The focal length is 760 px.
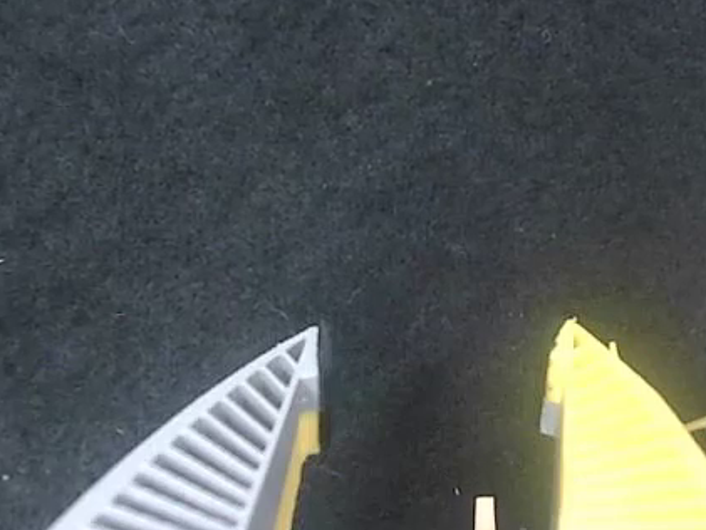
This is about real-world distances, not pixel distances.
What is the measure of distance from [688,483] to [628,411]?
1.8 centimetres

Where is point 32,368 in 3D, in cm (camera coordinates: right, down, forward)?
(-6.5, 2.1, 16.2)

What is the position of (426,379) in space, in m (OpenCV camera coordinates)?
(0.016, 0.026, 0.170)

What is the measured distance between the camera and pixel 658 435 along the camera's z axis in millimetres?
106

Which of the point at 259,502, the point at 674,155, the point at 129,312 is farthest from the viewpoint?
the point at 674,155

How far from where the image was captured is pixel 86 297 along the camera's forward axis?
0.166 metres

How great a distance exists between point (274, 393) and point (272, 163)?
0.254 feet

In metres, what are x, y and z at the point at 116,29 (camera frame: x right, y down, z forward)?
(-0.055, -0.055, 0.180)

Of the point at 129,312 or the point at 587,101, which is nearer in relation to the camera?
the point at 129,312

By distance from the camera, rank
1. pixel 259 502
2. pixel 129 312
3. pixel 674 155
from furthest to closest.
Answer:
1. pixel 674 155
2. pixel 129 312
3. pixel 259 502

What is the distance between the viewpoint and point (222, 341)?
167mm

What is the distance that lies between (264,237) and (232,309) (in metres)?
0.018

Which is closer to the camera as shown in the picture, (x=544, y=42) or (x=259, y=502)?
(x=259, y=502)

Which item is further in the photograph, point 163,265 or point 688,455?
point 163,265

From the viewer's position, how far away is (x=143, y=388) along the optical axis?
0.163 m

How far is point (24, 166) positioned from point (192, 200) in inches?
1.41

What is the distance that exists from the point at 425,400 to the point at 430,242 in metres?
0.036

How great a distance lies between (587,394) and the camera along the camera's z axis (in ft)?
0.387

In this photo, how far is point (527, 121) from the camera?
0.614ft

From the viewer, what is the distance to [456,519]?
0.164 metres

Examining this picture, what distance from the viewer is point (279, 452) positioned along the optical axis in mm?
101

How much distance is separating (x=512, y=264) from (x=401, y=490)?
5.7 centimetres

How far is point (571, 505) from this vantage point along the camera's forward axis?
9.4cm
